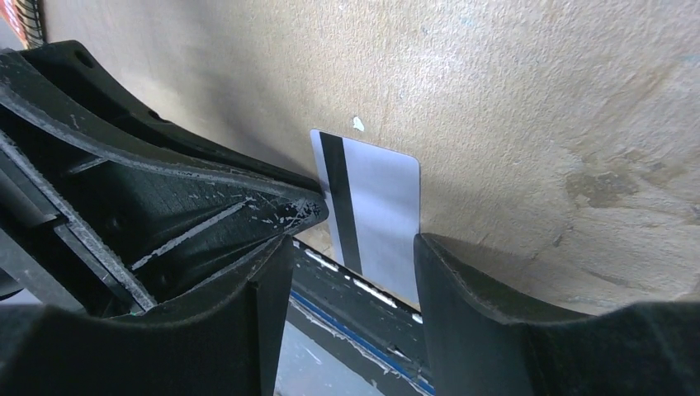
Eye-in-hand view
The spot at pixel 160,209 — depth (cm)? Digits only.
13.9
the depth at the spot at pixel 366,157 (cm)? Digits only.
14.3
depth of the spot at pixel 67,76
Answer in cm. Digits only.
13.1
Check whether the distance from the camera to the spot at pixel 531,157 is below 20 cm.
Yep.
